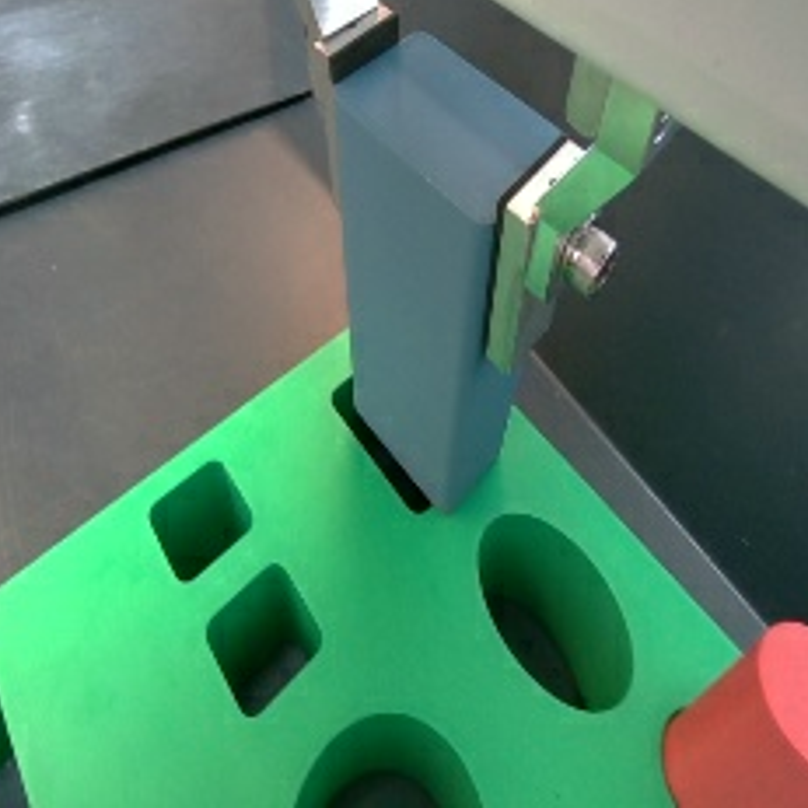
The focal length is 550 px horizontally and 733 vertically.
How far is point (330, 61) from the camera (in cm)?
12.5
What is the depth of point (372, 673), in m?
0.161
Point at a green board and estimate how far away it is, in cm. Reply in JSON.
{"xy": [264, 620], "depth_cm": 19.0}
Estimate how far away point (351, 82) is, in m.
0.128
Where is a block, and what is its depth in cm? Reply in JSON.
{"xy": [431, 148], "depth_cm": 11.8}
